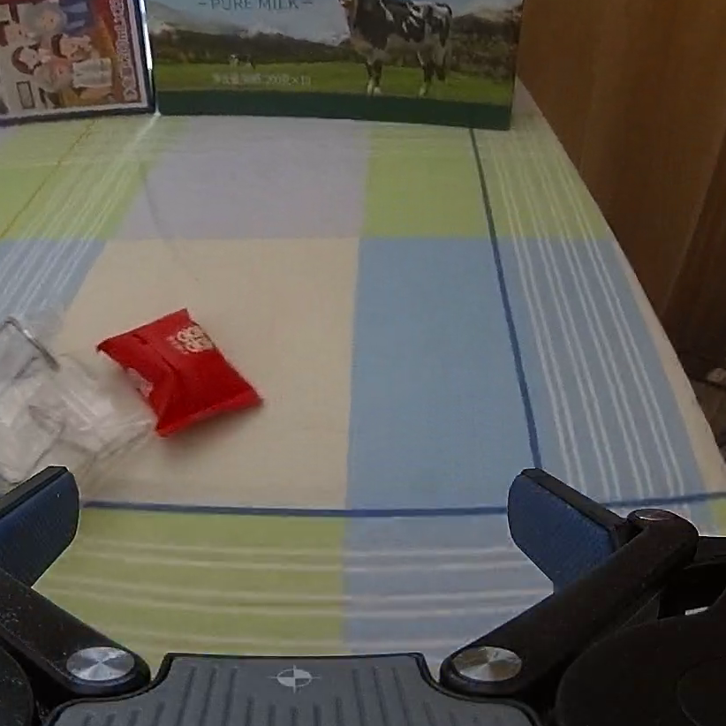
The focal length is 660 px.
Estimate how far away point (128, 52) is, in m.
0.468
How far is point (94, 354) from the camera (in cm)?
30.1
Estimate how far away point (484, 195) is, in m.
0.390
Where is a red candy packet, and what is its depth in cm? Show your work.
Location: (174, 364)
Edges: (145, 397), (216, 347)
Apparent size = √((216 - 145)² + (397 - 347)²) = 87 px
Physical size ≈ 3.7 cm
Distance = focal length · physical size / apparent size = 660 · 3.7 / 87 = 28.1 cm
